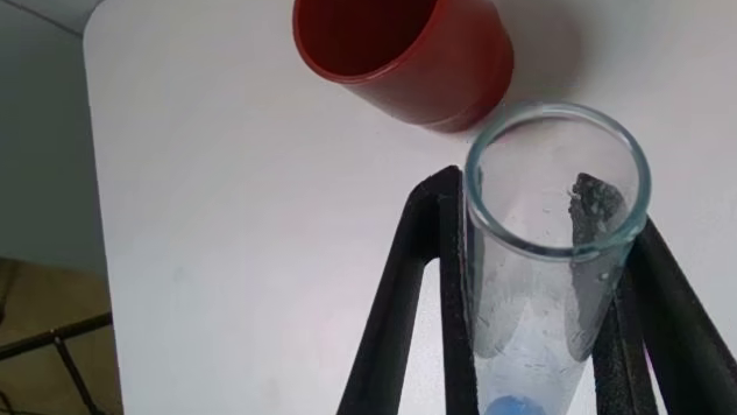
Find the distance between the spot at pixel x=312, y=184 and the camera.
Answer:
45.3 cm
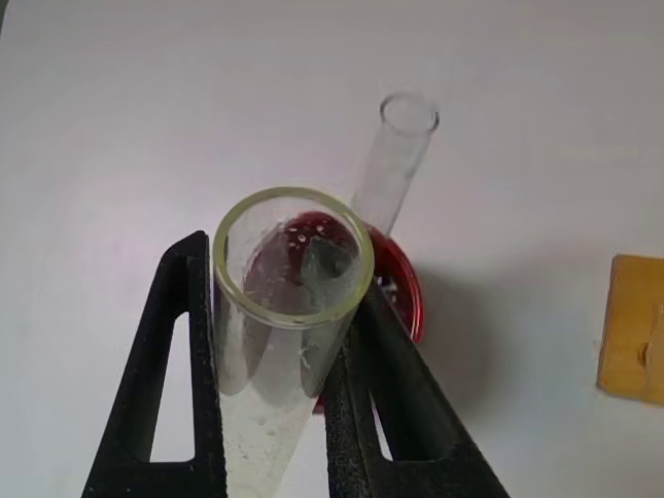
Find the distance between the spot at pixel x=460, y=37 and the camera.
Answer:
38.2 cm
